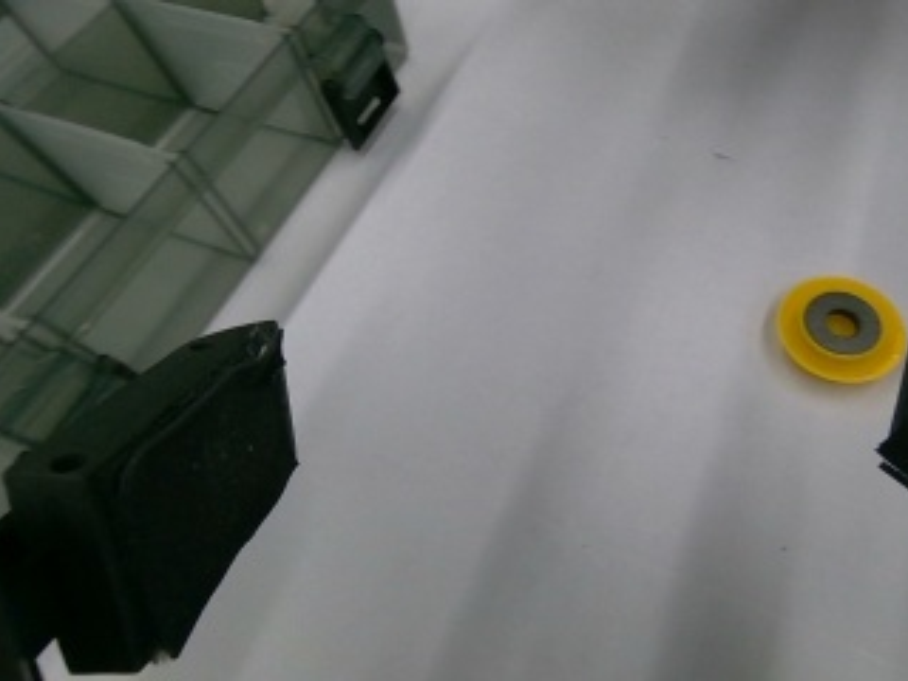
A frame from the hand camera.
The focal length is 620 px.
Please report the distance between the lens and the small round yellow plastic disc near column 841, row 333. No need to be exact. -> About 15 cm from the camera.
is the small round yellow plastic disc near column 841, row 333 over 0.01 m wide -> Yes
